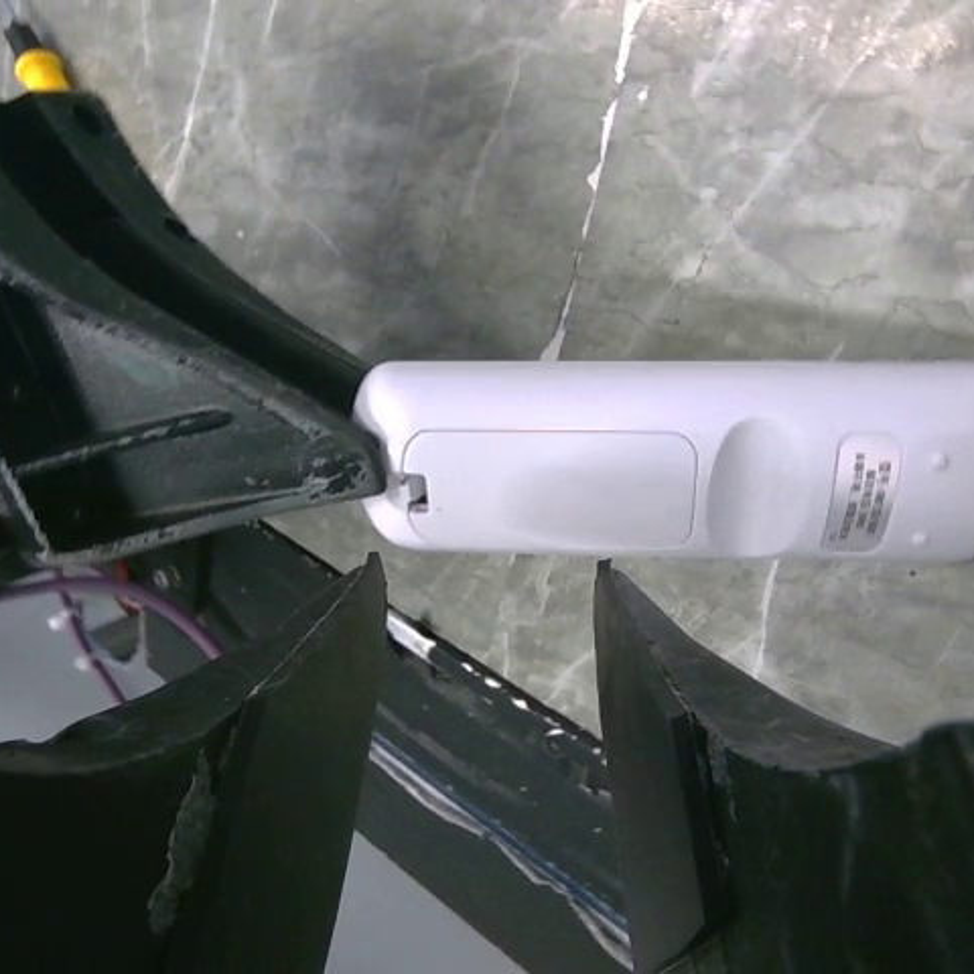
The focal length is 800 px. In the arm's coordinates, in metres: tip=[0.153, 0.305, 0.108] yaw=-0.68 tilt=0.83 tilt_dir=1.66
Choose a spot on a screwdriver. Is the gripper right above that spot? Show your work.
Screwdriver: pixel (39, 70)
Spot straight below the gripper: (553, 546)
Offset right in the picture ≈ -0.300 m
Offset up in the picture ≈ 0.128 m
Picture right, in the arm's axes = (cos(yaw), sin(yaw)) = (cos(-0.68), sin(-0.68)) = (0.778, -0.629)
Picture up, in the arm's axes = (-sin(yaw), cos(yaw)) = (0.629, 0.778)
Move = offset right × picture right + offset up × picture up = -0.300 × (0.778, -0.629) + 0.128 × (0.629, 0.778) = (-0.153, 0.288) m
Goal = tip + move = (0.153, 0.305) + (-0.153, 0.288) = (0.000, 0.593) m
Distance to move = √((-0.153)² + 0.288²) = 0.326 m
Lined up (within 0.02 m)? 0.326 ≥ 0.02, so no
